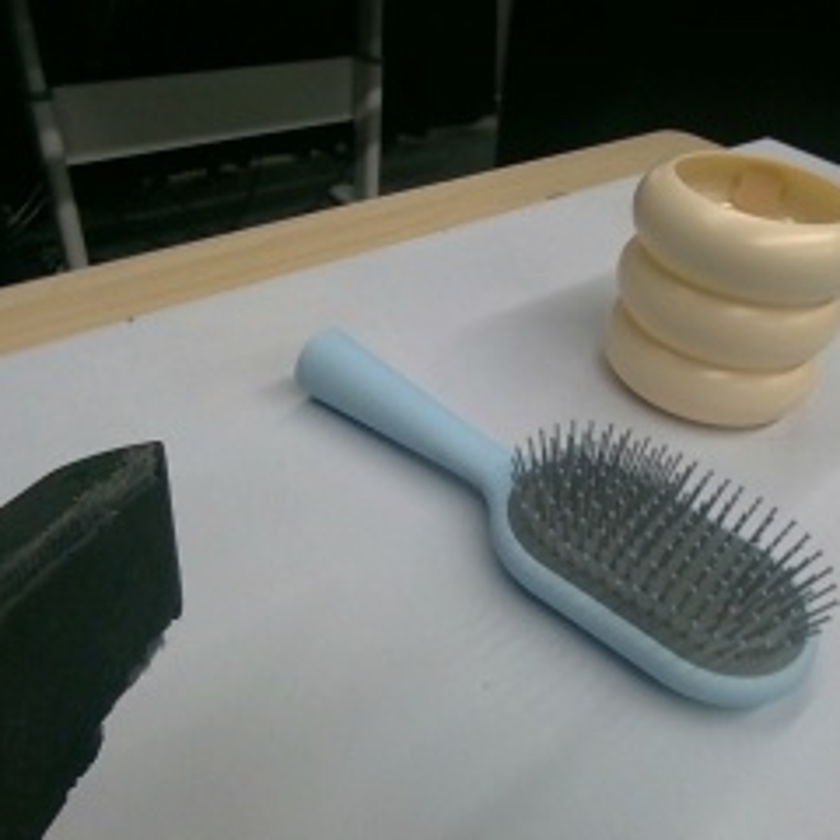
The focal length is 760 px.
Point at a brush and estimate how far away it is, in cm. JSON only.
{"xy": [635, 544], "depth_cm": 25.6}
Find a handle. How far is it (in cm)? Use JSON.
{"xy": [341, 376], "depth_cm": 31.5}
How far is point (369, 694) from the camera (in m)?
0.231
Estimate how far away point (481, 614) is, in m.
0.259
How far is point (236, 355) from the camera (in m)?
0.354
